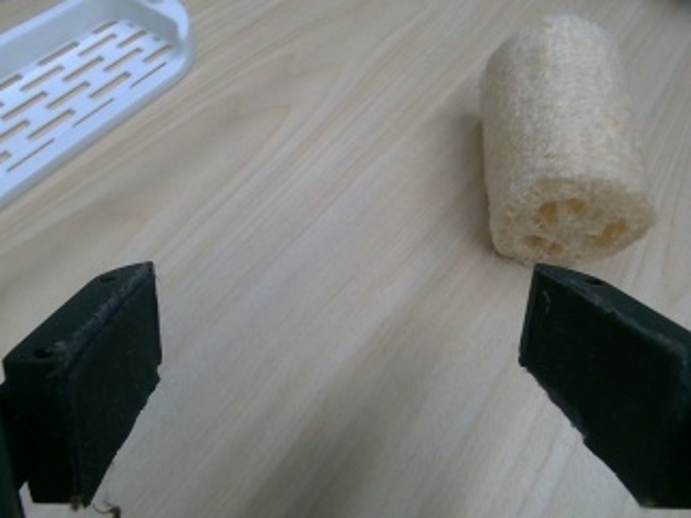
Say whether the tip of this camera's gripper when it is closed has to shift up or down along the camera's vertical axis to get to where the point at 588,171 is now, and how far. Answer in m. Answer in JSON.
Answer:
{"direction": "up", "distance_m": 0.033}

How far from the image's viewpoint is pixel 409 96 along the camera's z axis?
221 millimetres

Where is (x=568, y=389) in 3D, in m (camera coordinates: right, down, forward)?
(0.039, 0.023, 0.087)

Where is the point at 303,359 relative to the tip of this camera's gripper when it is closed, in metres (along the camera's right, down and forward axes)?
(-0.012, 0.025, 0.036)

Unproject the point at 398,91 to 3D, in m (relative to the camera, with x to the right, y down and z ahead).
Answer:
(0.024, -0.078, 0.222)

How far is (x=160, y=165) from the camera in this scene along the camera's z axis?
0.600ft

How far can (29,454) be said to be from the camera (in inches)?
2.42

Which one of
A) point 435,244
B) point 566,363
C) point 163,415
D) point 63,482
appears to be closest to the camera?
point 63,482

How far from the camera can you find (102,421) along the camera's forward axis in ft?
0.23

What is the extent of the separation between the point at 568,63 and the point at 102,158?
0.578 feet

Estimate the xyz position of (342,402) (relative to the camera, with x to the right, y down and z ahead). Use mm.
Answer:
(-1, 44, 145)

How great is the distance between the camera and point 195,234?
0.17 m

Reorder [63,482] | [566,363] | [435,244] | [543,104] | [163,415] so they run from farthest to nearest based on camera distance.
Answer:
[435,244], [543,104], [163,415], [566,363], [63,482]

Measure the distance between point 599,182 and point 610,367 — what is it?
0.261 feet

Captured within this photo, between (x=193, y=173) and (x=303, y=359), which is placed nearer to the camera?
(x=303, y=359)

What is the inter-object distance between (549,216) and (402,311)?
2.19 inches

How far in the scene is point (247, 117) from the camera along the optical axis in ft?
0.66

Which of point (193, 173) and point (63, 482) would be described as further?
point (193, 173)

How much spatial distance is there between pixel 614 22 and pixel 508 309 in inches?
7.91

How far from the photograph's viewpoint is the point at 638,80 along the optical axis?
0.25m

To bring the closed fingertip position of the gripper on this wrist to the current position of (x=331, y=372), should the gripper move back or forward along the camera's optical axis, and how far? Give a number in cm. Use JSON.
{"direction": "forward", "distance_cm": 3.6}

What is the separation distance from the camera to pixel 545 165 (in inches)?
5.77

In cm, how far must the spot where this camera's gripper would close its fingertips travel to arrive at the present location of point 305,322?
4.7

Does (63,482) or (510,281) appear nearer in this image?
(63,482)

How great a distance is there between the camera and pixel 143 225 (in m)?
0.17

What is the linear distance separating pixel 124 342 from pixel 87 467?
0.02m

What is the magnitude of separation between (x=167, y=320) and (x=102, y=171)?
0.237ft
